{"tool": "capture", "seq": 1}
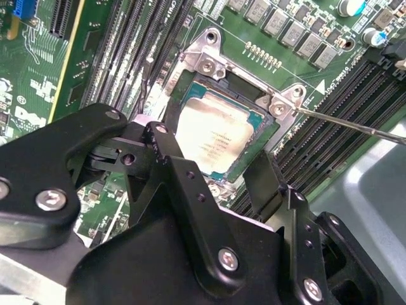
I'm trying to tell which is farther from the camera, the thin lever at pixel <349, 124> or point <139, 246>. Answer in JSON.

{"estimate": "thin lever at pixel <349, 124>"}

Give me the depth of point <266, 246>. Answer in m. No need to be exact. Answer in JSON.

{"estimate_m": 0.08}

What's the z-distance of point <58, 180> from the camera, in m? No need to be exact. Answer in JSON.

{"estimate_m": 0.06}

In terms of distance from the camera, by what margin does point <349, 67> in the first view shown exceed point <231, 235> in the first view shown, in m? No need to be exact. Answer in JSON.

{"estimate_m": 0.06}

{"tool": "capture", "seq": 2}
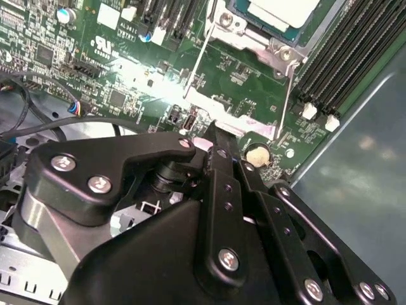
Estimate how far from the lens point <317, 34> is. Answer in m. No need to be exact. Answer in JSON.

{"estimate_m": 0.17}

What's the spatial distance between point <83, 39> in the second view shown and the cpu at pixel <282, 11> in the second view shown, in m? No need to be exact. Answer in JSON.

{"estimate_m": 0.14}

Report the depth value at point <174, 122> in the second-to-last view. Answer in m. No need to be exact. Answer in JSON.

{"estimate_m": 0.15}

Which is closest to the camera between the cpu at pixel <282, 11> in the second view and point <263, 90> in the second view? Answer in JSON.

{"estimate": "cpu at pixel <282, 11> in the second view"}

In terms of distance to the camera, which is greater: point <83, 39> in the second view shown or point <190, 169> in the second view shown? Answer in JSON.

{"estimate": "point <83, 39> in the second view shown"}

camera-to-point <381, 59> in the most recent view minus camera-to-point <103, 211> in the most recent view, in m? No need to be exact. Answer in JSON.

{"estimate_m": 0.11}

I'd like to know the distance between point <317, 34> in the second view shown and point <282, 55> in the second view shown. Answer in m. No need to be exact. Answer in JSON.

{"estimate_m": 0.03}

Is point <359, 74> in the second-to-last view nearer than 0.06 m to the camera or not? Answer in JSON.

{"estimate": false}

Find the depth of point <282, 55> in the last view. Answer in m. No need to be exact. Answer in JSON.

{"estimate_m": 0.17}

